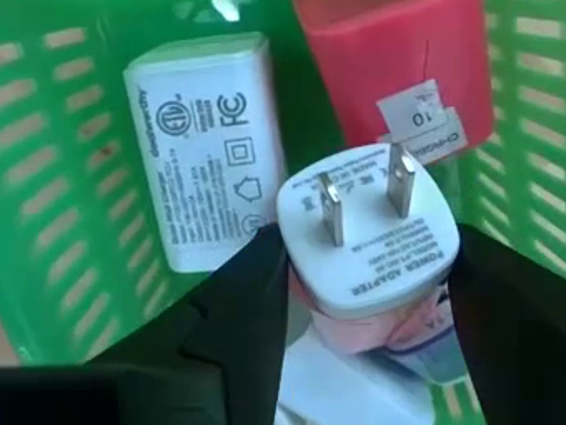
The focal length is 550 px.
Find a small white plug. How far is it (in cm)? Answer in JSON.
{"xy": [362, 207], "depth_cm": 10.0}
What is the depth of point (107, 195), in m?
0.130
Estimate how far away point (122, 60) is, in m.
0.135
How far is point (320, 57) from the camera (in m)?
0.095
